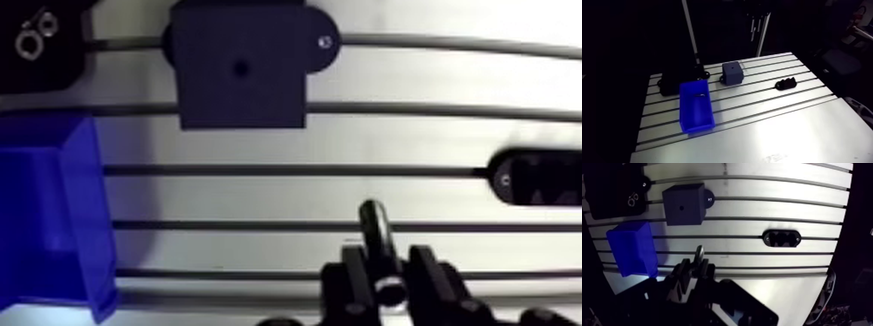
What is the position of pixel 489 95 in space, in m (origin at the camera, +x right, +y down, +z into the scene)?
(0.142, -0.050, 0.393)

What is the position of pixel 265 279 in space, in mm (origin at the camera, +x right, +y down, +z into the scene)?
(-21, 98, 476)

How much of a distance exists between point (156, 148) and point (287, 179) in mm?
101

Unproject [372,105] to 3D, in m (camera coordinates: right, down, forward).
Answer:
(0.059, -0.042, 0.408)

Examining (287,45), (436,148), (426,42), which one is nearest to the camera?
(287,45)

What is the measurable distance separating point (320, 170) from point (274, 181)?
0.117 ft

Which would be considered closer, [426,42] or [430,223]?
[426,42]

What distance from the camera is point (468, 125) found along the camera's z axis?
0.404 metres

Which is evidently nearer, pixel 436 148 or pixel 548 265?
pixel 436 148

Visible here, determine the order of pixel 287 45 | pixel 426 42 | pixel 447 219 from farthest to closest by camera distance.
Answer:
1. pixel 447 219
2. pixel 426 42
3. pixel 287 45

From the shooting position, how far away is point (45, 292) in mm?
446

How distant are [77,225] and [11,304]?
5.44 inches

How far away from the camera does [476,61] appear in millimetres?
382

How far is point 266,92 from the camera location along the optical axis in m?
0.324

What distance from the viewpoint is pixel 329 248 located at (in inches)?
18.04

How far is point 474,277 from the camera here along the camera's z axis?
1.545 ft

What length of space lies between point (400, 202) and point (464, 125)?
3.10 inches

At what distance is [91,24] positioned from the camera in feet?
1.239

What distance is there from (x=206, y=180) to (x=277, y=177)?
54 mm

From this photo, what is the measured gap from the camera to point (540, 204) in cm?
39.1

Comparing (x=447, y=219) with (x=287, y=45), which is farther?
(x=447, y=219)

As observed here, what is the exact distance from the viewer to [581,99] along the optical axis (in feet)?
1.277

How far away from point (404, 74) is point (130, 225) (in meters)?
0.248
